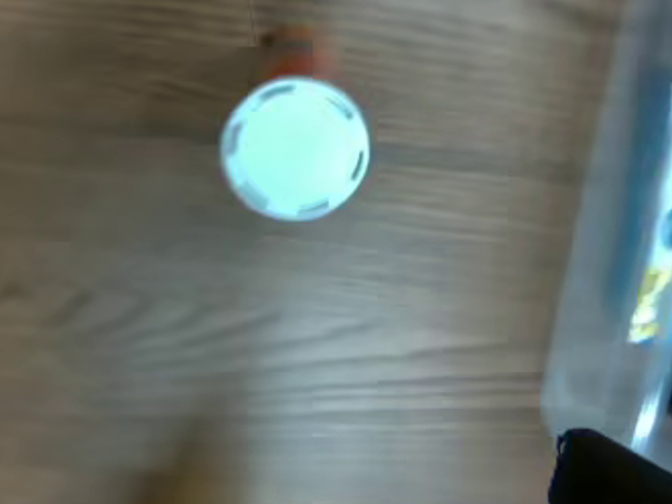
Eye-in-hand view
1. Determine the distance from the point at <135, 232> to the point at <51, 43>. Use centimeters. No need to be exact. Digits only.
9
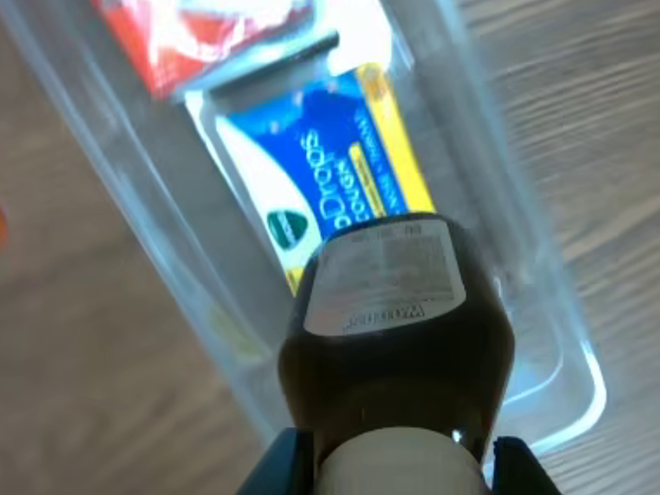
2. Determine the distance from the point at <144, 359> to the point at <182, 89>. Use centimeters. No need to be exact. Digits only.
17
